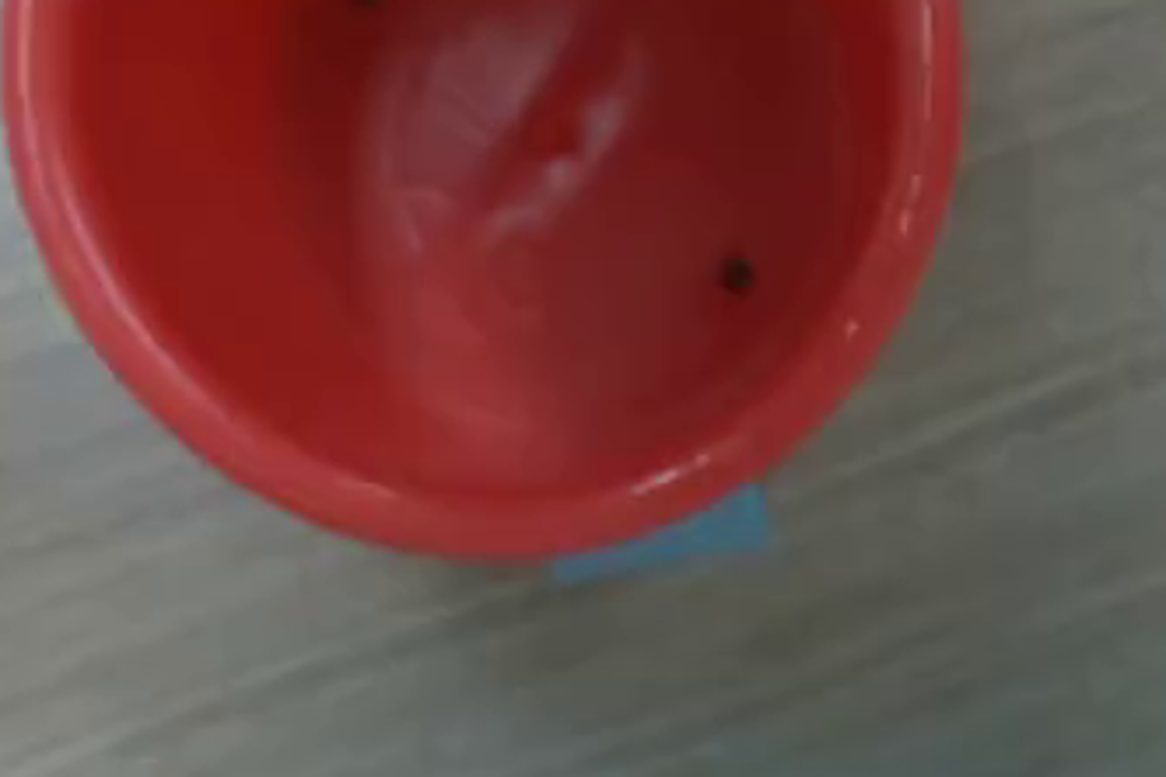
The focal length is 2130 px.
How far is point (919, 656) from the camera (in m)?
0.30
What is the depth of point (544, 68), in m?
0.28
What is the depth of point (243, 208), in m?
0.26
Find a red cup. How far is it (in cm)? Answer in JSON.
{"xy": [488, 187], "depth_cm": 28.3}
